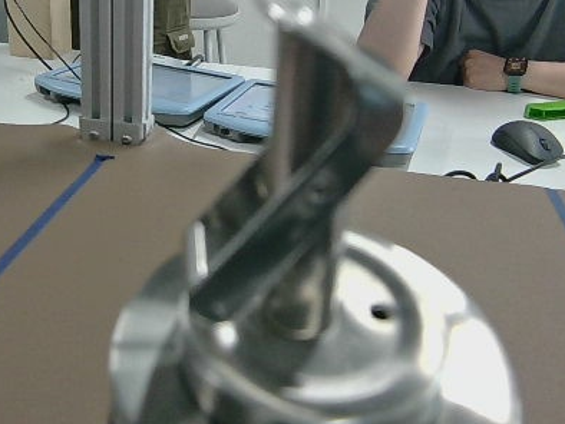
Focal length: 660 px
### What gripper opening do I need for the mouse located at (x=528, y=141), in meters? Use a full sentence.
To fit around the mouse located at (x=528, y=141), the fingers should spread 0.091m.

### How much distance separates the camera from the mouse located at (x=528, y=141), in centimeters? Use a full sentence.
The camera sees the mouse located at (x=528, y=141) at a depth of 92.6cm.

